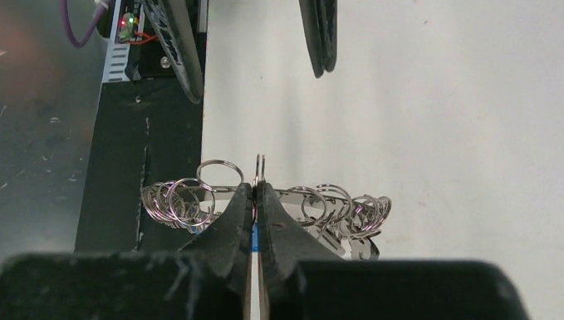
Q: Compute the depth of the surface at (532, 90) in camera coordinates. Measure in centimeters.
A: 41.5
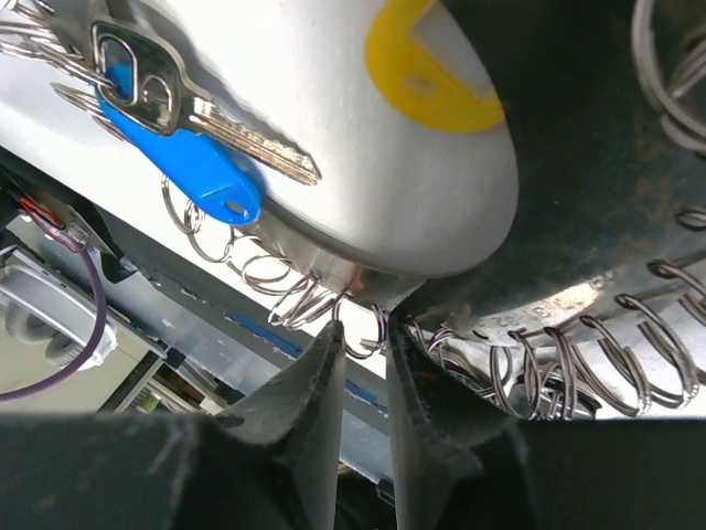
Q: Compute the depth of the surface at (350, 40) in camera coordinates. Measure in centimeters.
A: 8.1
